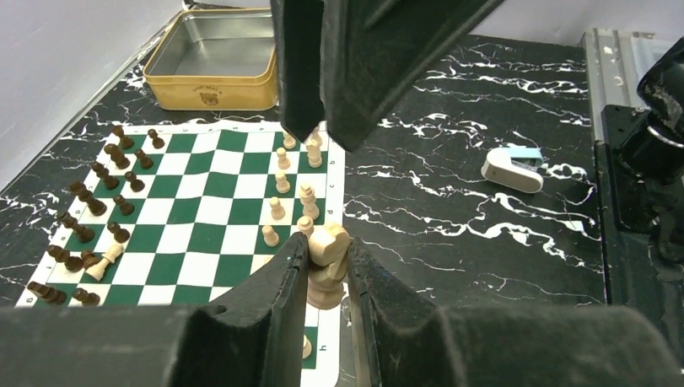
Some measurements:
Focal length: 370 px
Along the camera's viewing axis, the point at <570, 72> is 55 centimeters out.
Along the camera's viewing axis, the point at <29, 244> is 41 centimeters out.
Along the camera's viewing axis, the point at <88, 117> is 54 centimeters out.
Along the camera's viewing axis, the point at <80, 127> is 52 centimeters out.
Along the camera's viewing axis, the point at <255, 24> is 61 centimeters out.
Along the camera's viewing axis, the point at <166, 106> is 53 centimeters out.
